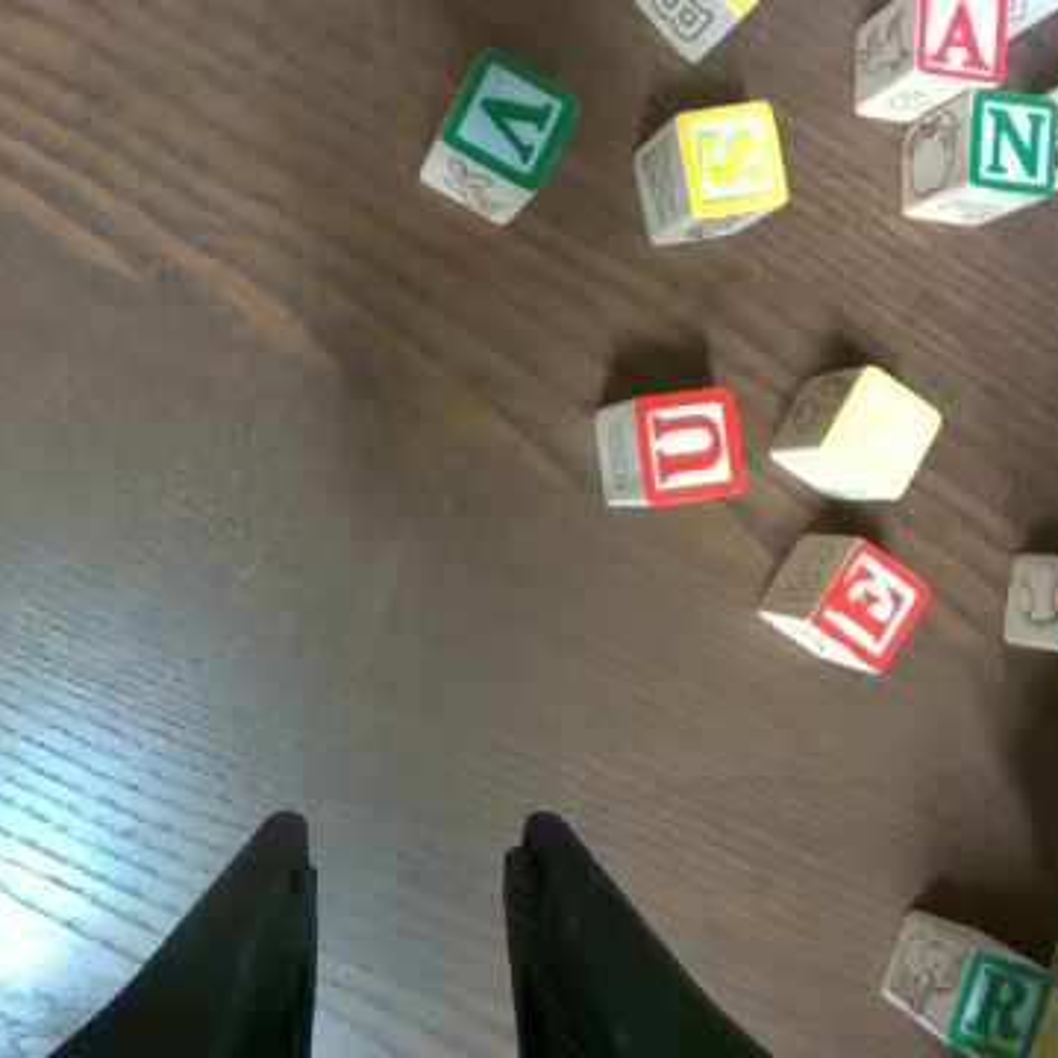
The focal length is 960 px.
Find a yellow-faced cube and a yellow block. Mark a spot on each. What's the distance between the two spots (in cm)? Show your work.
Yellow-faced cube: at (862, 424), depth ≈ 27.4 cm
Yellow block: at (727, 133), depth ≈ 26.6 cm
Difference across the image ≈ 9.1 cm
Depth difference = 27.4 - 26.6 = 0.8 cm
Total distance = √(difference across the image² + depth difference²) = √(9.1² + 0.8²) = 9.1 cm
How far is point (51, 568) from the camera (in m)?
0.268
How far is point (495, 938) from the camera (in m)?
0.291
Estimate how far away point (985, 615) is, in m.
0.317
